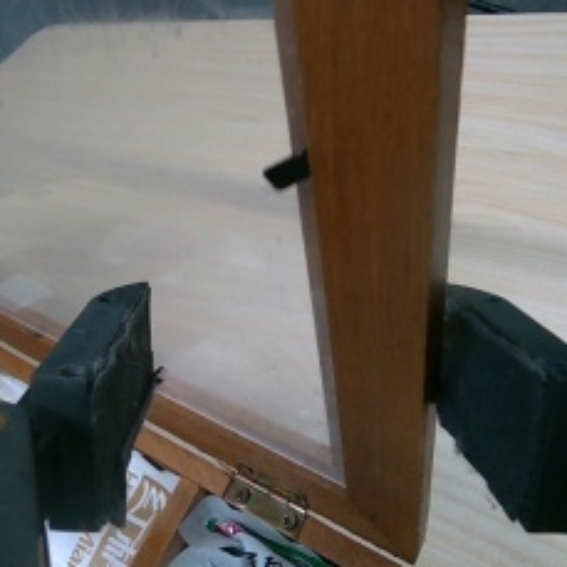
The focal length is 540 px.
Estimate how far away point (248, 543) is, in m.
0.154
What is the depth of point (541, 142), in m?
0.265
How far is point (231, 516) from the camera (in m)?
0.160
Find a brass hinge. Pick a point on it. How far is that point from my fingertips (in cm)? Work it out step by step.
Where the fingertips would meet: pixel (286, 315), depth ≈ 11.2 cm
Brass hinge: pixel (273, 501), depth ≈ 15.4 cm
Forward = object depth - fingertip depth = 15.4 - 11.2 = 4.2 cm
Right of the fingertips ≈ 0.0 cm
Down from the fingertips ≈ 5.6 cm
Total distance = √(forward² + right² + down²) = √(4.2² + 0.0² + 5.6²) = 7.0 cm
